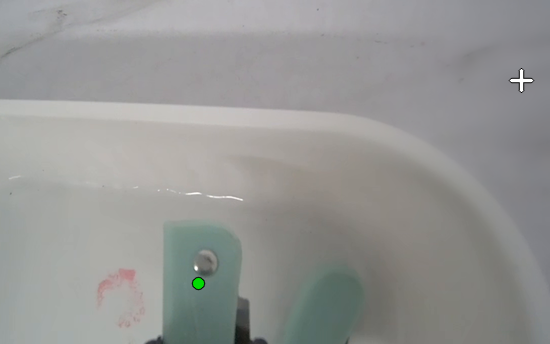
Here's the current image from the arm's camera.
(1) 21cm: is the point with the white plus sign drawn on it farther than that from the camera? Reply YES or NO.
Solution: NO
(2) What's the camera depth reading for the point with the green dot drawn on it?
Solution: 8.9cm
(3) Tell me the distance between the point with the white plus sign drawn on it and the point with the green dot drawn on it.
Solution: 15.8cm
